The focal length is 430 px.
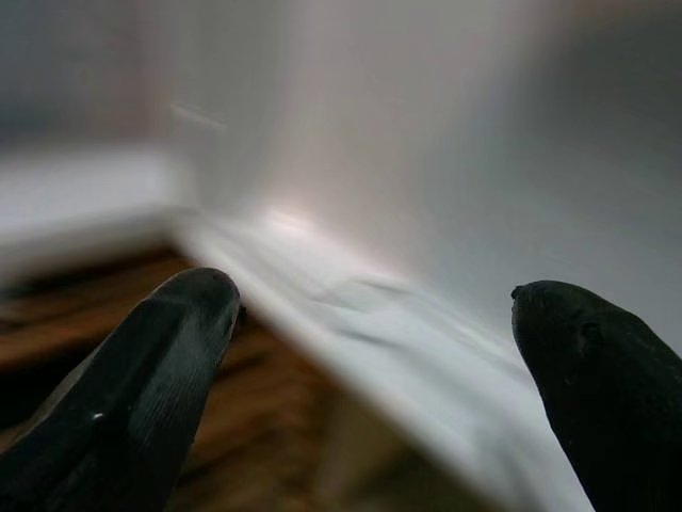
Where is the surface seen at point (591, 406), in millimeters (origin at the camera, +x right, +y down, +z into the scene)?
(43, 27, 73)

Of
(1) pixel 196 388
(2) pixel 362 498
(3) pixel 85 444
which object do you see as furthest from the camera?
(2) pixel 362 498

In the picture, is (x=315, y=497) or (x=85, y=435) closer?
(x=85, y=435)

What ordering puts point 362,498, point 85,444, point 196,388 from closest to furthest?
point 85,444, point 196,388, point 362,498

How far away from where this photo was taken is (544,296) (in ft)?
0.29

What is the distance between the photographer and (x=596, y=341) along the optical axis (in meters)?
0.07

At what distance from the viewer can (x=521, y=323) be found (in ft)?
0.32

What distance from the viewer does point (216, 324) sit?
0.09 meters

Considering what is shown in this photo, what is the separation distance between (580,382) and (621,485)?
1.6cm

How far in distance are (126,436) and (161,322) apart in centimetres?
1.8

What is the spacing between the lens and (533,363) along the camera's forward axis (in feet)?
0.31

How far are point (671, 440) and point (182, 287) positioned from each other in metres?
0.08

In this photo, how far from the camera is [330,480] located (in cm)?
91.6

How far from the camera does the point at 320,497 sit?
913 millimetres

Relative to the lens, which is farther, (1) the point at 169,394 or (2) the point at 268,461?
(2) the point at 268,461

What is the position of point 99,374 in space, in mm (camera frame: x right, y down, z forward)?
(-34, 18, 61)

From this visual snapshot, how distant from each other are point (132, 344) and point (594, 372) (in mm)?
74

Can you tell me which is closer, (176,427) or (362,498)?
(176,427)

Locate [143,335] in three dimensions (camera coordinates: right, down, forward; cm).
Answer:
(-3.1, 1.3, 6.7)

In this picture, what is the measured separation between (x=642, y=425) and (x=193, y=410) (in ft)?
0.24

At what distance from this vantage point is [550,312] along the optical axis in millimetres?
85

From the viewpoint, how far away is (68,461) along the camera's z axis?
0.174 ft
